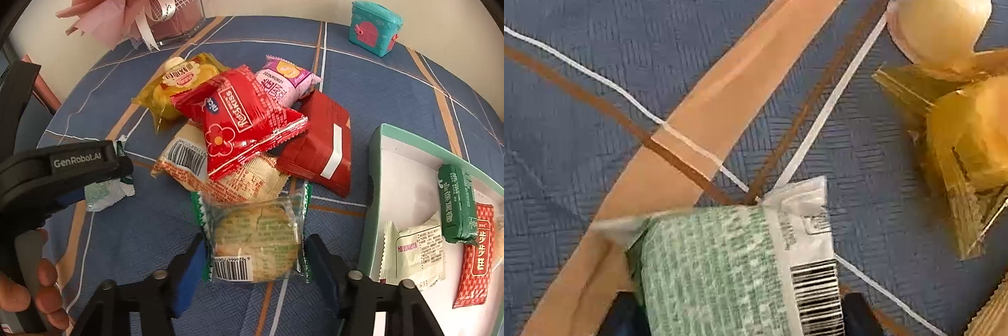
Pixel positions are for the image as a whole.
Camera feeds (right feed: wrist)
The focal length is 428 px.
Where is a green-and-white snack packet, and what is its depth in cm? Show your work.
Position in the image: (739, 320)
Edge pixels: (650, 334), (841, 294)
Size in pixels = √((841 − 650)² + (334 − 294)²) = 195 px
Physical size ≈ 5.0 cm
Depth = focal length × physical size ÷ size in pixels = 428 × 5.0 ÷ 195 = 11.0 cm
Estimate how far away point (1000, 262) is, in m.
0.14
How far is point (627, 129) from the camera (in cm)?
13.9
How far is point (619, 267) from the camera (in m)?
0.13
